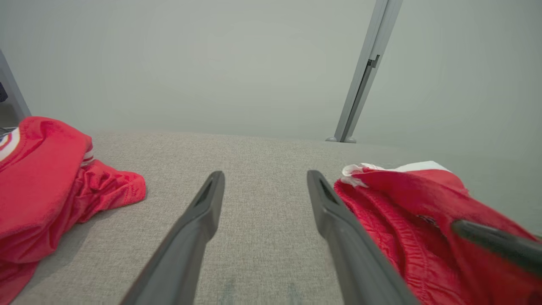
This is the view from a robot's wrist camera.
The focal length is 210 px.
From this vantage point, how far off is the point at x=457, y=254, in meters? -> 0.14
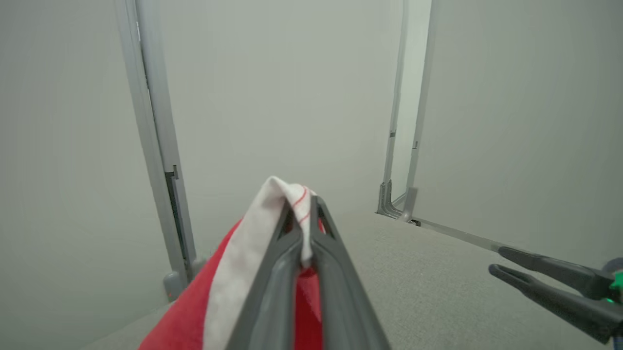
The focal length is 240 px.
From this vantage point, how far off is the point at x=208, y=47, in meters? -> 0.53
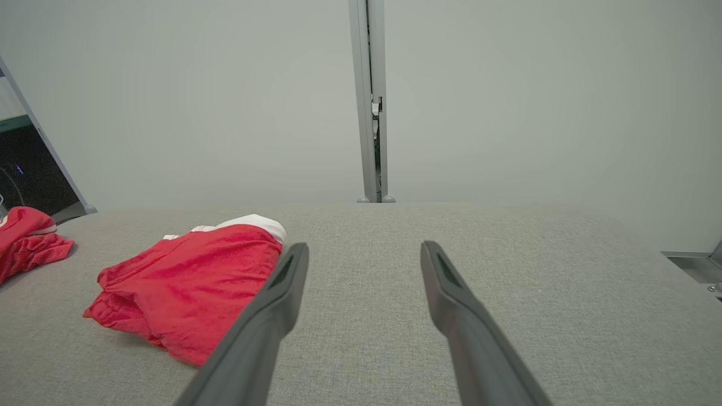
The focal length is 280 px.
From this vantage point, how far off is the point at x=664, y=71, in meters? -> 0.55
